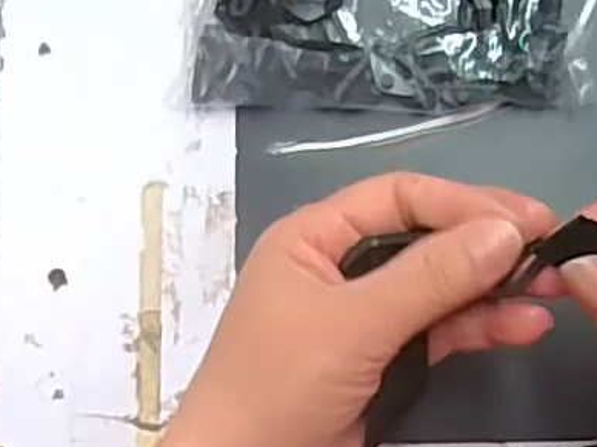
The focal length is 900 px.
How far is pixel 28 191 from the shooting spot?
414mm

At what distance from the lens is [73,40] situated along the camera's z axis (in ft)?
1.372

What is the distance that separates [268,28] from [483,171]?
0.114 meters

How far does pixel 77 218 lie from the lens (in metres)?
0.412

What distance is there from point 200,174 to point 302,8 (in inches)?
3.42

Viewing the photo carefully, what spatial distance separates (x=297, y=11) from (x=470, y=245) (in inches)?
6.98

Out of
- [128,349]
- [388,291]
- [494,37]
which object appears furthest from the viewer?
[128,349]

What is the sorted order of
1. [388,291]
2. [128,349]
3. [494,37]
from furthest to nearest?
[128,349]
[494,37]
[388,291]

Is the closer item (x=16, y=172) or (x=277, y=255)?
(x=277, y=255)

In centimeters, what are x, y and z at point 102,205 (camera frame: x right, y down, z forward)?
(-8.7, -0.9, 41.0)

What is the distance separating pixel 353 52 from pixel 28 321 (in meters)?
0.185

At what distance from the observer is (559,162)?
38.2 cm

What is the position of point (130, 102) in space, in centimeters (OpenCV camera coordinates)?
(-7.6, -5.5, 41.0)

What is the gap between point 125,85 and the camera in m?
0.411

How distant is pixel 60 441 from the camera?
403 millimetres

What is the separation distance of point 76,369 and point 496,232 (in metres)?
0.221

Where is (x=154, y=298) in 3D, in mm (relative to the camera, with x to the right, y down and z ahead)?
(-62, 32, 404)

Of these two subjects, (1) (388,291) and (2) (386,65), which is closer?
(1) (388,291)

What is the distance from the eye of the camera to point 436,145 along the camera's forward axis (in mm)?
387

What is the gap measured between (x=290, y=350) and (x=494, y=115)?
176 mm

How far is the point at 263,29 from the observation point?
393 millimetres

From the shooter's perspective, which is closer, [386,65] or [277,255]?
[277,255]

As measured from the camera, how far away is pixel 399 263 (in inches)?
10.22
